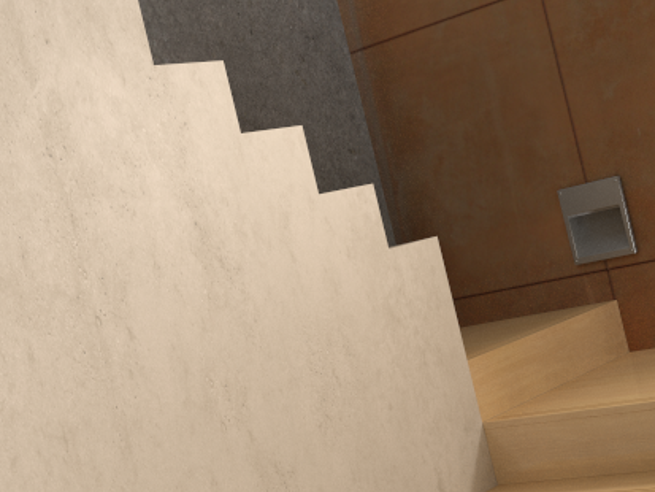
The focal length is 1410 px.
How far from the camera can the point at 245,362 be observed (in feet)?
10.6

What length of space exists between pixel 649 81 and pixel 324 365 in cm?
176

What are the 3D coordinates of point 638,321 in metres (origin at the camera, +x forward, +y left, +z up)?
(4.77, -1.03, -0.25)

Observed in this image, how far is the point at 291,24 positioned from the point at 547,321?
1385 millimetres

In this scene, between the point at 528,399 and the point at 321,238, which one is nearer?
the point at 321,238

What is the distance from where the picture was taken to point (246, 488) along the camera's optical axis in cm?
316

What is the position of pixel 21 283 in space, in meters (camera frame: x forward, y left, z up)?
(2.75, 0.61, -0.07)

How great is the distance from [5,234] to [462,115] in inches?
102

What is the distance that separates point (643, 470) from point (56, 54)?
1.88m

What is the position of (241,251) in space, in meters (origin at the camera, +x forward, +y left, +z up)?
(3.30, 0.20, -0.01)

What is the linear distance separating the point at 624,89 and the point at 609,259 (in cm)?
56

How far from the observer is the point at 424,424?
377 centimetres

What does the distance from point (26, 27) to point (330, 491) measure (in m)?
1.32

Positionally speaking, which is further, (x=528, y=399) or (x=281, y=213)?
(x=528, y=399)

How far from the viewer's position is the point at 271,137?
3.48 m

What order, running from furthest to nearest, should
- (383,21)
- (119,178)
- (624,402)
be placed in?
1. (383,21)
2. (624,402)
3. (119,178)

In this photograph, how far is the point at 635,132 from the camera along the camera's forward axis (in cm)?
469

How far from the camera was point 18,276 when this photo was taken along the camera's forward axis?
2.74m

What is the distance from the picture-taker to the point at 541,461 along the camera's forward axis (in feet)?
12.8

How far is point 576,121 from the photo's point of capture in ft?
15.7

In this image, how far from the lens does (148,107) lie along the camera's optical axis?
124 inches

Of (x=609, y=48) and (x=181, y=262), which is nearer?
(x=181, y=262)

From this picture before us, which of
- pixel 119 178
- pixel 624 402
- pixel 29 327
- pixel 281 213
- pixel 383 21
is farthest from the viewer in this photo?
pixel 383 21
